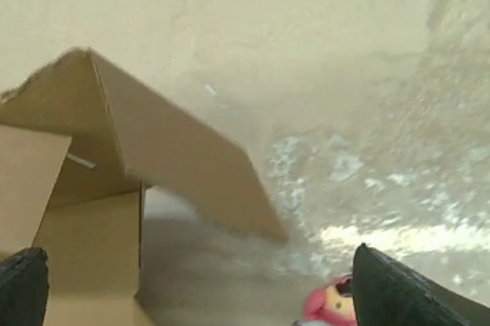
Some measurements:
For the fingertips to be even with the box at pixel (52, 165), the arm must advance 4.9 cm.
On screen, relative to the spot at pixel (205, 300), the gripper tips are higher.
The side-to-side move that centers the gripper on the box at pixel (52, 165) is 5.0 cm left.
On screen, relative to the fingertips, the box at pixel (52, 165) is higher.
